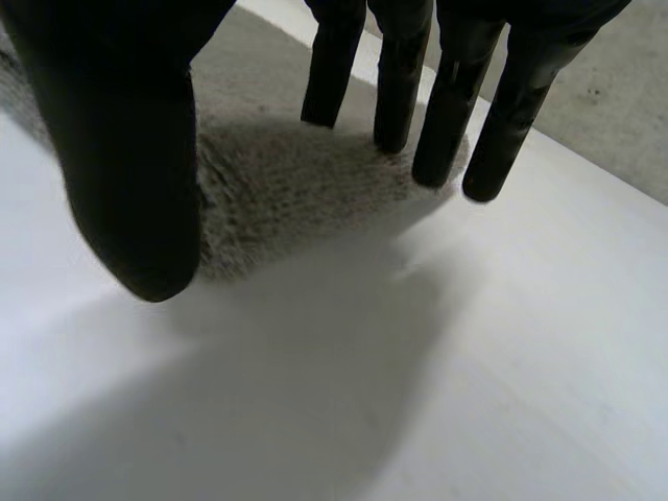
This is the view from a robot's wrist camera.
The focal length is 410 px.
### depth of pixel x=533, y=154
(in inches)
19.4

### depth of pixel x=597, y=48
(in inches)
21.1

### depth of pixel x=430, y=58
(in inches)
26.3

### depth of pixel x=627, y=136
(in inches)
21.4

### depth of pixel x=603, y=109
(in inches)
21.7

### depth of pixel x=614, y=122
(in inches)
21.6

